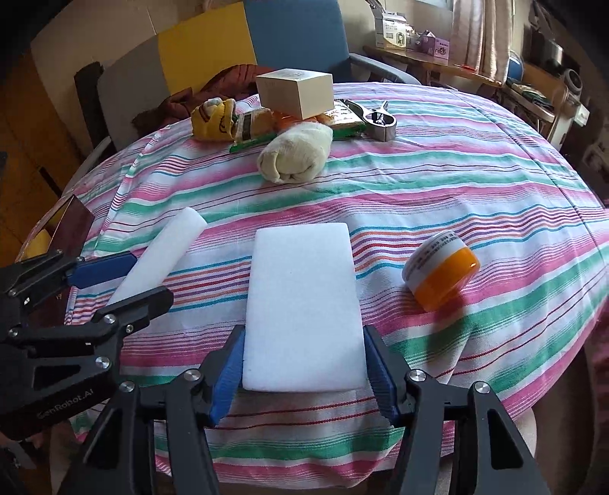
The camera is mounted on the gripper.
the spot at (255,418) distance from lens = 10.2 centimeters
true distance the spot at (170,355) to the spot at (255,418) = 6.9 centimeters
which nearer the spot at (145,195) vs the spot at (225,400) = the spot at (225,400)
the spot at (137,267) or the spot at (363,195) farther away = the spot at (363,195)
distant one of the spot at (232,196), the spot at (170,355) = the spot at (232,196)
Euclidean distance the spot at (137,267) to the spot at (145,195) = 13.2 centimeters
